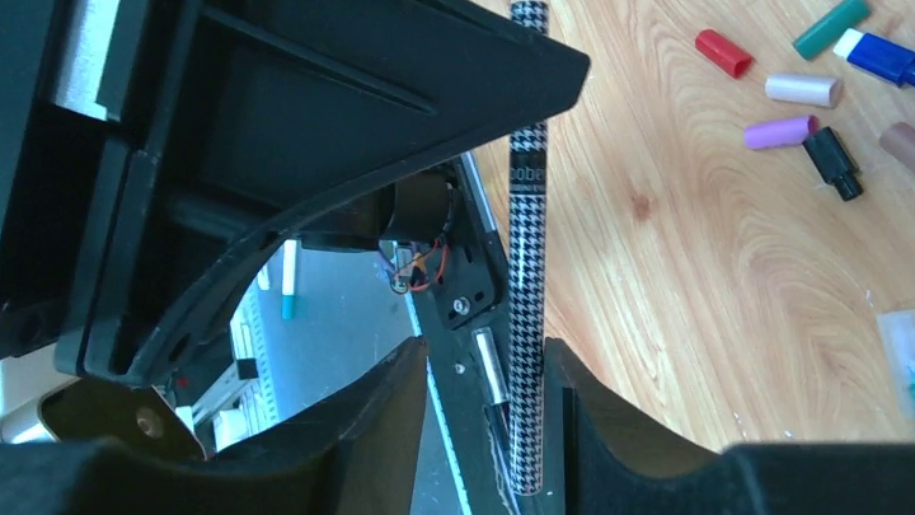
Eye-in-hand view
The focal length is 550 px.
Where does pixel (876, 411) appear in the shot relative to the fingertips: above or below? below
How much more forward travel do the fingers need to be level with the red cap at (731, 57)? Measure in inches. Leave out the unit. 7.1
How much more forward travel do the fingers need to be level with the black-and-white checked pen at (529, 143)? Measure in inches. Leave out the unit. 1.1
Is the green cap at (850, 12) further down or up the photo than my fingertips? up
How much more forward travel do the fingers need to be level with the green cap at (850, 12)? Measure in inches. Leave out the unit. 6.4
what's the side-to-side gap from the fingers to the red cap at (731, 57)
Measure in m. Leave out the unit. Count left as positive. -0.119
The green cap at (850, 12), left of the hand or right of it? right
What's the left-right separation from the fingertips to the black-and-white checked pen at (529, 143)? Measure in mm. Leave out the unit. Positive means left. -11
